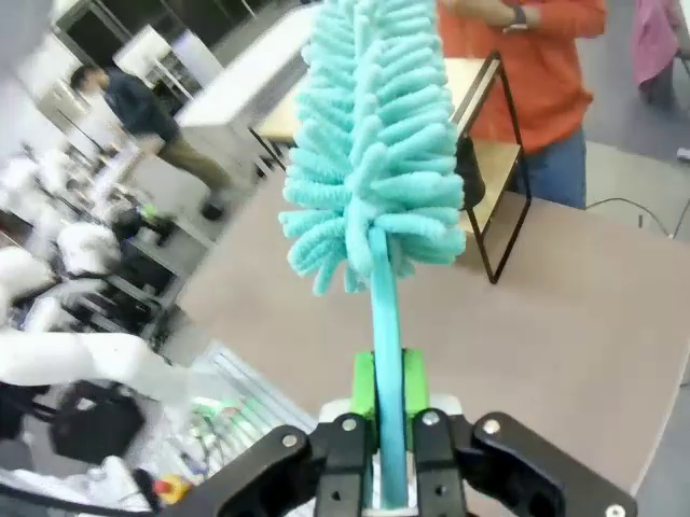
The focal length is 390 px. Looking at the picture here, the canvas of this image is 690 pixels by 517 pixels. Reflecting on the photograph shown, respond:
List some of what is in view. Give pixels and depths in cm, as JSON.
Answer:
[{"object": "duster", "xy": [373, 151], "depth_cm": 12.9}]

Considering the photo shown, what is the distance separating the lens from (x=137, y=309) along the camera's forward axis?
8.119 ft

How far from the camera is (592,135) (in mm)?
1615

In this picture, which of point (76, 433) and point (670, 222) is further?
point (76, 433)

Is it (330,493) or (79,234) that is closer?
(330,493)

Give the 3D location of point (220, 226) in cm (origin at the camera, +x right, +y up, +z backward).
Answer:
(-90.0, 33.3, -292.3)

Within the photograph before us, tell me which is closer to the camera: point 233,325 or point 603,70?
point 233,325

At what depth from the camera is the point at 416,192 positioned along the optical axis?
133mm

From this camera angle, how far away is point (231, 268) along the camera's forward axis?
1.058 metres

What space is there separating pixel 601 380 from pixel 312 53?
23.56 inches

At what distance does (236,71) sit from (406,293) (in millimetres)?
1860

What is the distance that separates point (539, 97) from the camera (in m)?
0.647

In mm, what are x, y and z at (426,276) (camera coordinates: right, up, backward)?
(172, -12, -748)

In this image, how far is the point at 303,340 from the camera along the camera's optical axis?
80.7 cm

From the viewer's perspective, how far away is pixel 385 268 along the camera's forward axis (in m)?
0.134

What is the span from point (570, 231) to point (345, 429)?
69.8cm

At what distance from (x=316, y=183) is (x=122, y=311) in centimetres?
268.5

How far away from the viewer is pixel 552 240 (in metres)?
0.648
